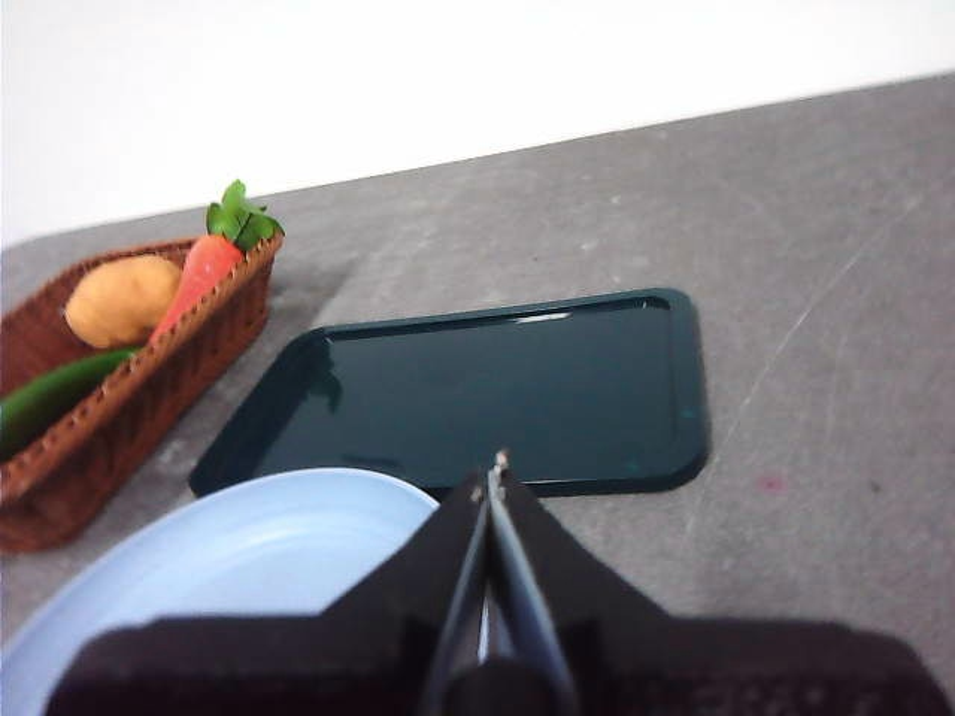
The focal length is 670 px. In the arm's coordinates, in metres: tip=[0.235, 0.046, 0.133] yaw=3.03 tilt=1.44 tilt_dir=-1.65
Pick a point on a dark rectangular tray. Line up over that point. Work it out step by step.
Dark rectangular tray: at (493, 388)
Where the gripper would land: below the image
Offset right in the image ≈ -0.022 m
Offset up in the image ≈ 0.221 m
Image right, in the arm's axes = (cos(yaw), sin(yaw)) = (cos(3.03), sin(3.03)) = (-0.994, 0.111)
Image up, in the arm's axes = (-sin(yaw), cos(yaw)) = (-0.111, -0.994)
Move = offset right · image right + offset up · image up = -0.022 · (-0.994, 0.111) + 0.221 · (-0.111, -0.994) = (-0.003, -0.222) m
New position = tip + move = (0.235, 0.046) + (-0.003, -0.222) = (0.232, -0.176) m
Length of the move = √((-0.003)² + (-0.222)²) = 0.222 m
Lined up to begin with (within 0.02 m)? 0.222 ≥ 0.02, so no
